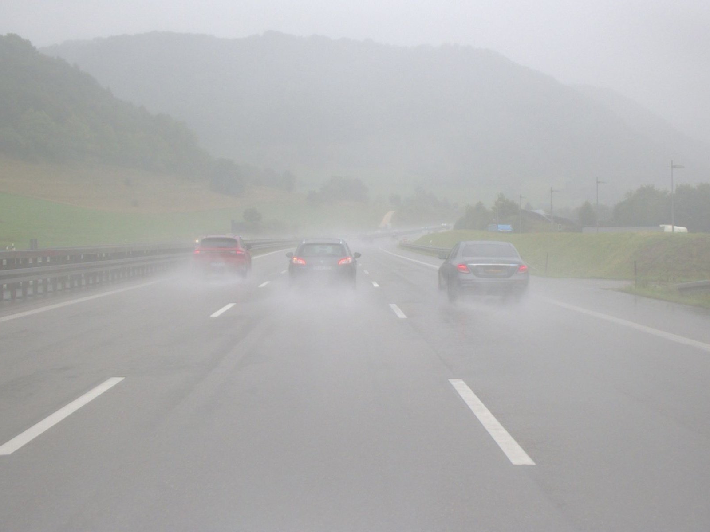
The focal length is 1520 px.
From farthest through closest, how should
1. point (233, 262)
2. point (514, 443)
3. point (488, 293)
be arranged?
point (233, 262)
point (488, 293)
point (514, 443)

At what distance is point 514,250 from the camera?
33.4 meters

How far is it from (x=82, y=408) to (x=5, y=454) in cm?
279

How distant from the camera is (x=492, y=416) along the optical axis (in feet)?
42.8

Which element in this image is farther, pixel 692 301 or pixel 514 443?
pixel 692 301

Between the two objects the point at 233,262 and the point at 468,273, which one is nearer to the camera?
the point at 468,273

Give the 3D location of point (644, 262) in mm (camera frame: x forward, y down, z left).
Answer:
(59170, -145, -11256)

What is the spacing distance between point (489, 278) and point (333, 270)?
5.69 m

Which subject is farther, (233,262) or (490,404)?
(233,262)

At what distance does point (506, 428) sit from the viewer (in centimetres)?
1215

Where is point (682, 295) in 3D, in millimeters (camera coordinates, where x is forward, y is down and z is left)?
(36952, 721, -7953)

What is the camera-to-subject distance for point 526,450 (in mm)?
10788

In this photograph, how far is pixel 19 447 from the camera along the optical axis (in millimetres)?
10947

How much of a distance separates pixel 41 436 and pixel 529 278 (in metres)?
22.8

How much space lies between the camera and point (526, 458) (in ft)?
34.2

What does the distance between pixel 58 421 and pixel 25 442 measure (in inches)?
56.6

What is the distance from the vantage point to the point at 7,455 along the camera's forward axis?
10565 mm

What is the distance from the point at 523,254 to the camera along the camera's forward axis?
3342 cm

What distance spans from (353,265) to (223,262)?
14706 mm

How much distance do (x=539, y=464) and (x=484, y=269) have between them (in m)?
23.3

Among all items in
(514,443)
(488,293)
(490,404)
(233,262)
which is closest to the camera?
(514,443)

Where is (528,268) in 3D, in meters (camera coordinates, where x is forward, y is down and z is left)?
(33.50, 0.06, -3.82)

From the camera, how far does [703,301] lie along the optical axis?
1346 inches
